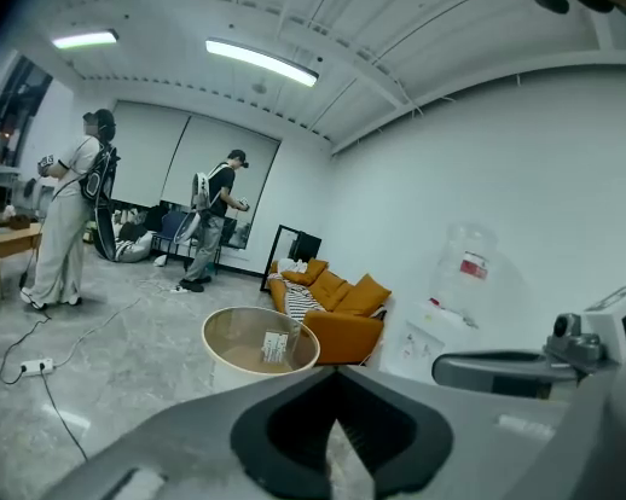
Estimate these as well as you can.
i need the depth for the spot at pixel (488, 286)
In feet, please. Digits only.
2.1
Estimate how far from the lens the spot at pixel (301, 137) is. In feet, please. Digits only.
10.1
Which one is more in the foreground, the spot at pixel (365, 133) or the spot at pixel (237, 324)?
spot at pixel (237, 324)
